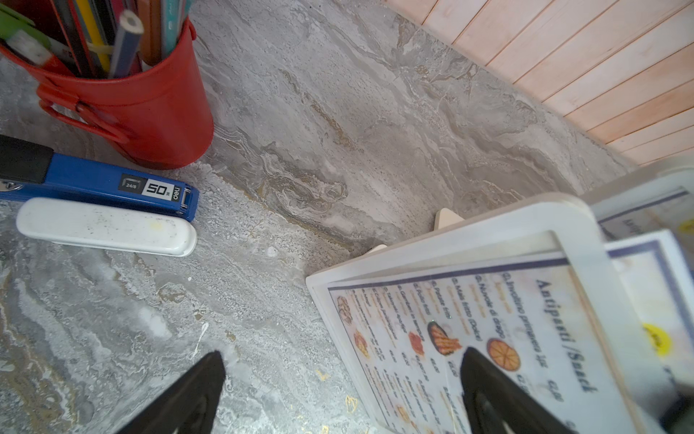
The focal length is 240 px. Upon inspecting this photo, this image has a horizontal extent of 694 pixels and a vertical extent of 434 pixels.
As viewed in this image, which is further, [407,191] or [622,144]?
[622,144]

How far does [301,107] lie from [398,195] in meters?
0.16

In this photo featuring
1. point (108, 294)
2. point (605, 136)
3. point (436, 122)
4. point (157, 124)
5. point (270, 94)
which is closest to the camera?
point (157, 124)

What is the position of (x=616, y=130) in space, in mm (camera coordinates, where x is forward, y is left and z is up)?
(492, -559, 174)

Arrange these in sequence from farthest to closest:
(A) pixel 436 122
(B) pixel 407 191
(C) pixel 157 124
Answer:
(A) pixel 436 122
(B) pixel 407 191
(C) pixel 157 124

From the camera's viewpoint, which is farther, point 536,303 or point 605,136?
point 605,136

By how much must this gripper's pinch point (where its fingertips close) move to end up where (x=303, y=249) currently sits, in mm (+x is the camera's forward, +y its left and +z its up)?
(166, 41, 23)

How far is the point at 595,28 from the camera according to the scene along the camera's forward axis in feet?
1.17

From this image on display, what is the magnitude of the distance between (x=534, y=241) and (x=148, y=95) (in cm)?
20.9

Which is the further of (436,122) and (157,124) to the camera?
(436,122)

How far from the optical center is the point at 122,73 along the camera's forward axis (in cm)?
13.0

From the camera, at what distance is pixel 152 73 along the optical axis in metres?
0.14

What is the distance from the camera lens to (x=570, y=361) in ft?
0.28

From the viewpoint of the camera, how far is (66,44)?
0.15 metres

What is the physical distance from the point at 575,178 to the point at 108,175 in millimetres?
651

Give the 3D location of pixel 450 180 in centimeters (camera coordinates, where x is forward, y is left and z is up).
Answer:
(34.3, -15.4, 5.5)

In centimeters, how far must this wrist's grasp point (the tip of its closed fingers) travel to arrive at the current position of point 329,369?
17.9

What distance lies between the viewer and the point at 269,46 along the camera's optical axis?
29.0 centimetres

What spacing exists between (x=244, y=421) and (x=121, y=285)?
0.15 metres

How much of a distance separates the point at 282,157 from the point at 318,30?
175mm

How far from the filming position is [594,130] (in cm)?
50.2

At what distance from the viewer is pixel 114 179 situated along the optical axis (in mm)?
185

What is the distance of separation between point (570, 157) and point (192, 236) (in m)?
0.60

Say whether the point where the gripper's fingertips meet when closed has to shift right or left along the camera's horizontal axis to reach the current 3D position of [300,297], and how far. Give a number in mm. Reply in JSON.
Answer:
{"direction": "left", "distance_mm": 42}

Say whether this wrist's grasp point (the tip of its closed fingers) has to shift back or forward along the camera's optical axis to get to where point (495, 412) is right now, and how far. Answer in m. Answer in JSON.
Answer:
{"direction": "back", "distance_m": 0.021}

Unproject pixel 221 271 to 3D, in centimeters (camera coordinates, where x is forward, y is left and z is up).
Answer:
(23.3, 11.5, -4.5)

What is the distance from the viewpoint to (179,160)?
0.23m
